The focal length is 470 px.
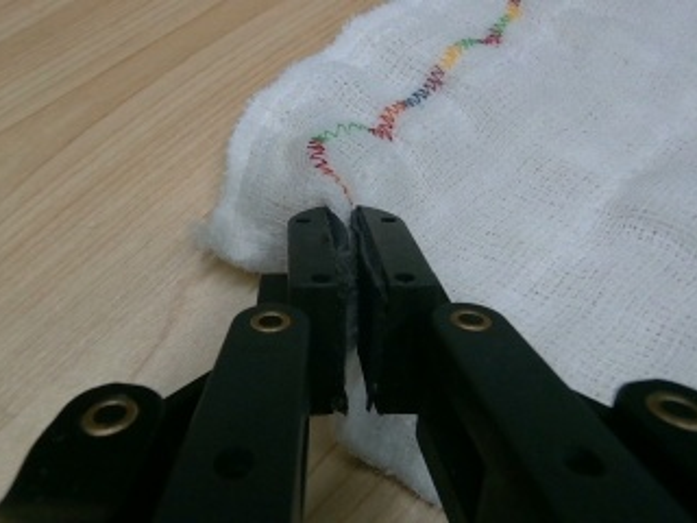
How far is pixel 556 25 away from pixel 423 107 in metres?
0.064

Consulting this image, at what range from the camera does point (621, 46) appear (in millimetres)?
163

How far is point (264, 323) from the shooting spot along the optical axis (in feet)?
0.250

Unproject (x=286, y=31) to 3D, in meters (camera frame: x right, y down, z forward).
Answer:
(-0.020, -0.074, 0.151)

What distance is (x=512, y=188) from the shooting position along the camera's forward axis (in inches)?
5.24

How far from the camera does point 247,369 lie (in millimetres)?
64

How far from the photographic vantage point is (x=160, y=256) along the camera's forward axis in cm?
11.3

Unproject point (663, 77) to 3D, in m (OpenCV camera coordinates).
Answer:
(0.099, -0.058, 0.157)

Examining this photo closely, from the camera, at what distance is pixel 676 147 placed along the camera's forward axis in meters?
0.144

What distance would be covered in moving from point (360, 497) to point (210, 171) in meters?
0.087

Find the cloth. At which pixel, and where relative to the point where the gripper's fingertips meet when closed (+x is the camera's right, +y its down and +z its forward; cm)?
(567,164), offset (6.1, -3.0, 2.7)

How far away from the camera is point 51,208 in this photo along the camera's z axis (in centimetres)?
11.5

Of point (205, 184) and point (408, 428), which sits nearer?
point (408, 428)

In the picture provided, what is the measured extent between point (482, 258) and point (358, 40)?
81 mm

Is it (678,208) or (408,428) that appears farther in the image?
(678,208)

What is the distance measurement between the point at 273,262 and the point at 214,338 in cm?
2.3

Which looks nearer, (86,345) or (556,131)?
(86,345)

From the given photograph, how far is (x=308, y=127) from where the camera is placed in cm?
11.7
